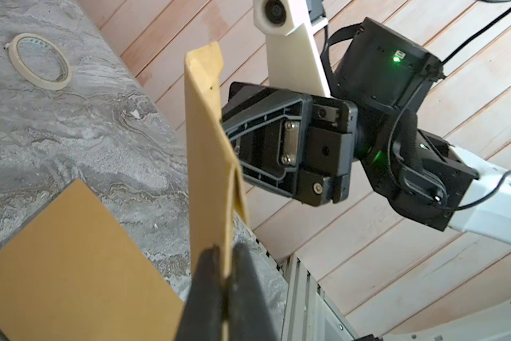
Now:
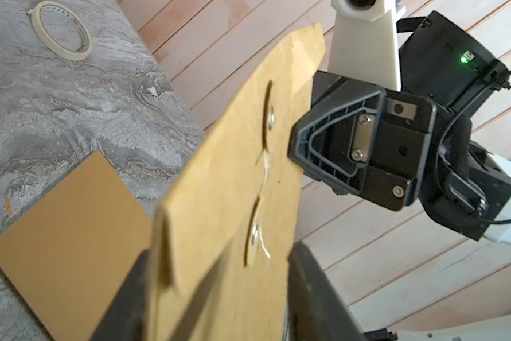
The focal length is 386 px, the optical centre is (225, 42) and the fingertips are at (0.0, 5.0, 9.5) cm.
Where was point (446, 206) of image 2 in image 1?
[406, 199]
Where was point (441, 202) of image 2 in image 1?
[401, 197]
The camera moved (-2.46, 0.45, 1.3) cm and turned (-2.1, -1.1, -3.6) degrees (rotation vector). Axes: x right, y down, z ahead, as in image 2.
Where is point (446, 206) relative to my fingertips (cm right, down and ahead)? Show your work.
Same point in image 1: (406, 199)
Lens distortion: small
Without the rotation = (406, 199) rotated by (2.1, 1.1, 3.6) degrees = (403, 195)
Shift in x = 403 - 446 = -43 px
Pixels from centre = 403 - 225 = 178 px
Depth = (focal length · move right - pixels from centre · move ahead) / shift = (386 · (-2.46) - 178 · 1.3) / (-43) = (-949.56 - 231.4) / (-43) = -1180.96 / (-43) = 27.5 cm
Right of the camera ≈ 15.9 cm
Down from the camera ≈ 10.9 cm
From the fingertips = (right, down, depth) - fingertips = (15.9, 10.9, 27.5) - (0.0, 5.0, 9.5) = (15.9, 5.9, 18.0) cm
Would the fingertips close on that exact spot? no
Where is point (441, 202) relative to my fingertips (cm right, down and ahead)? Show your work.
Same point in image 1: (401, 197)
Lens distortion: small
Without the rotation = (401, 197) rotated by (2.1, 1.1, 3.6) degrees = (398, 193)
Shift in x = 398 - 441 = -43 px
Pixels from centre = 398 - 225 = 173 px
Depth = (focal length · move right - pixels from centre · move ahead) / shift = (386 · (-2.46) - 173 · 1.3) / (-43) = (-949.56 - 224.9) / (-43) = -1174.46 / (-43) = 27.3 cm
Right of the camera ≈ 15.3 cm
Down from the camera ≈ 10.6 cm
From the fingertips = (right, down, depth) - fingertips = (15.3, 10.6, 27.3) - (0.0, 5.0, 9.5) = (15.3, 5.6, 17.8) cm
Would the fingertips close on that exact spot? no
